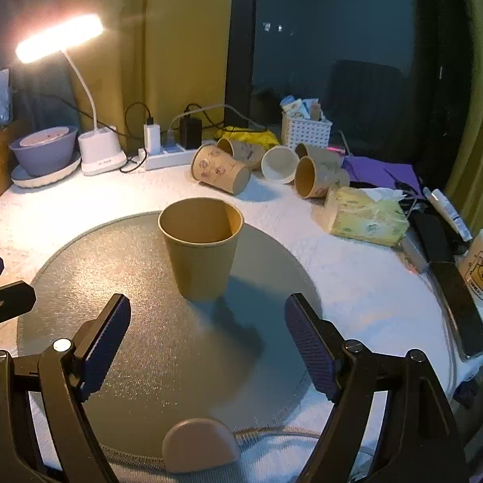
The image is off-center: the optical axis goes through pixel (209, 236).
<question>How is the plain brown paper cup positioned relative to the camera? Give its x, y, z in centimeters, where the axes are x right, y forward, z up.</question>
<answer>[-0.4, 17.7, -1.5]</answer>
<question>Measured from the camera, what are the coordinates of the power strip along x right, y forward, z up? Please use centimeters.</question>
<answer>[-7.5, 48.8, 15.4]</answer>
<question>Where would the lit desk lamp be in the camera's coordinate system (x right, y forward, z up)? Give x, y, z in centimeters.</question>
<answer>[-24.1, 25.7, 30.3]</answer>
